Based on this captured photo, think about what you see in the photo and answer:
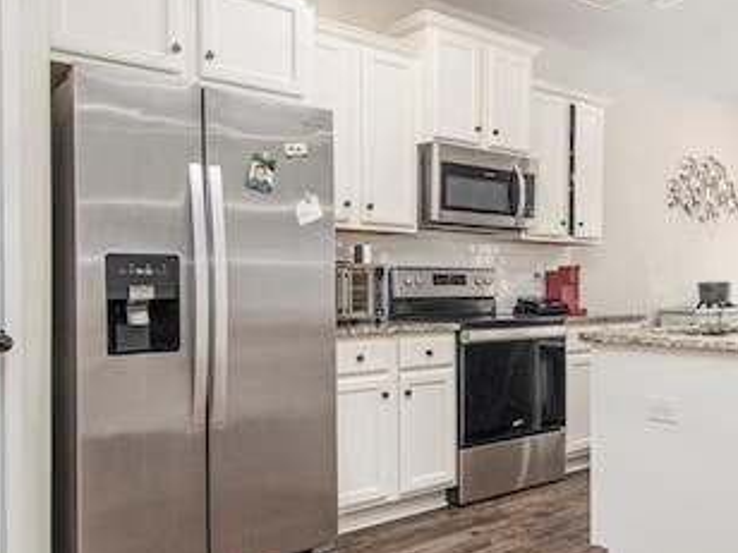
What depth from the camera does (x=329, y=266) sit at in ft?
9.77

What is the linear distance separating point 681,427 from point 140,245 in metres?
1.87

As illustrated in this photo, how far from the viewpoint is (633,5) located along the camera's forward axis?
14.3ft

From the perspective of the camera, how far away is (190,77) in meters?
2.95

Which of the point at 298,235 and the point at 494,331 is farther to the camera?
the point at 494,331

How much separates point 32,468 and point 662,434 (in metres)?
1.98

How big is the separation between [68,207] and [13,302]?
0.39 metres

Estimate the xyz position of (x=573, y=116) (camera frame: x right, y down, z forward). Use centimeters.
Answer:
(130, -100, 472)

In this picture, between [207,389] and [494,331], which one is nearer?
[207,389]

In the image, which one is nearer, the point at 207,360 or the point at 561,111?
the point at 207,360

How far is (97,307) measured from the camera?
8.19ft

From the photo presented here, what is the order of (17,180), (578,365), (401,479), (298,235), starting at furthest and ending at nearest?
(578,365), (401,479), (298,235), (17,180)

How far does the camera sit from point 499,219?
13.8 feet

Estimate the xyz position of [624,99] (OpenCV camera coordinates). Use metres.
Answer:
(1.89, -1.30, 5.49)

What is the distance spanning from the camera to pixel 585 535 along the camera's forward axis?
3161 millimetres

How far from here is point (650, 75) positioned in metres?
5.69

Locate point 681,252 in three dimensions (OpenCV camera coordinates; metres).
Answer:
(2.52, -0.19, 5.83)

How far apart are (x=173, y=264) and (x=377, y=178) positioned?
144 cm

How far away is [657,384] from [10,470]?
1999 millimetres

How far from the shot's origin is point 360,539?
3271 millimetres

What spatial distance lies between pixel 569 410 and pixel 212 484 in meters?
2.22

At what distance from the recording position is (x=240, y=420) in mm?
2743

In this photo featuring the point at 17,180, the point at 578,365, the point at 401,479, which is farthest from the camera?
the point at 578,365
